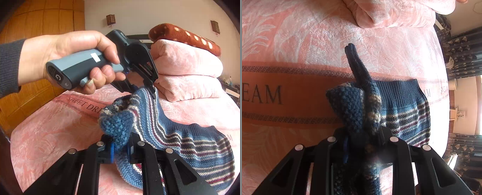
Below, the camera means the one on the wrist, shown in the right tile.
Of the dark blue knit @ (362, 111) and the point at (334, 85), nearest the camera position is the dark blue knit @ (362, 111).
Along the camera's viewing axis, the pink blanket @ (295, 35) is 19.0 centimeters out.
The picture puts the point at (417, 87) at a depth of 38.2 centimeters.
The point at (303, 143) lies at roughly 19.7 centimeters from the camera.
